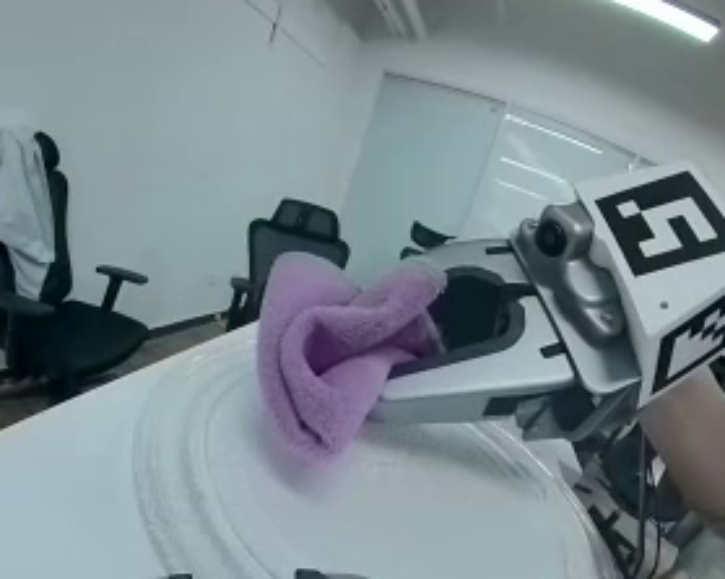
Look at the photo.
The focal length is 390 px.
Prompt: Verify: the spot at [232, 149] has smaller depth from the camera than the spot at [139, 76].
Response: no

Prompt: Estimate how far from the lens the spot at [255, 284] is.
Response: 1.86 meters

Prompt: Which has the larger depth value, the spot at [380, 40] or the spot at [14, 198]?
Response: the spot at [380, 40]

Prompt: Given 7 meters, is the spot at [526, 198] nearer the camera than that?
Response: yes

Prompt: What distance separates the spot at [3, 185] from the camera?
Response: 0.99 meters

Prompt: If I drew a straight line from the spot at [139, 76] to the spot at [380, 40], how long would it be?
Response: 2.60 meters

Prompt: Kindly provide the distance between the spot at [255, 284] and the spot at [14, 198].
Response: 1.11 meters

